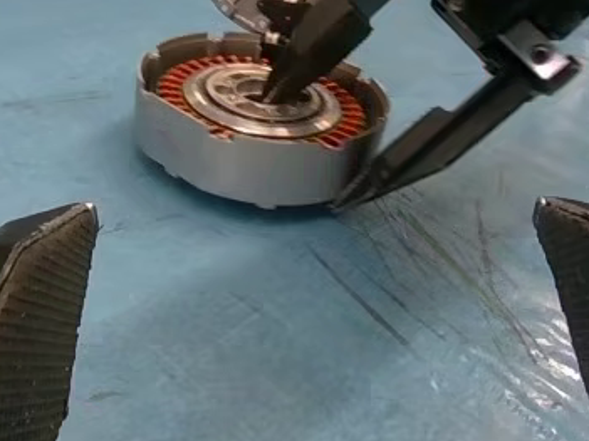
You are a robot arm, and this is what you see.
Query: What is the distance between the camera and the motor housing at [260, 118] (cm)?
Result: 23.0
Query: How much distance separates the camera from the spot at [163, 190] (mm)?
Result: 242
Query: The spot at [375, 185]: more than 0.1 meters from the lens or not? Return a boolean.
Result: true
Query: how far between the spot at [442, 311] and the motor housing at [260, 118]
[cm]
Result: 8.9
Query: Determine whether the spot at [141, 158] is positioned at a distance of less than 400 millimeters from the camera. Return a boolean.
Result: true
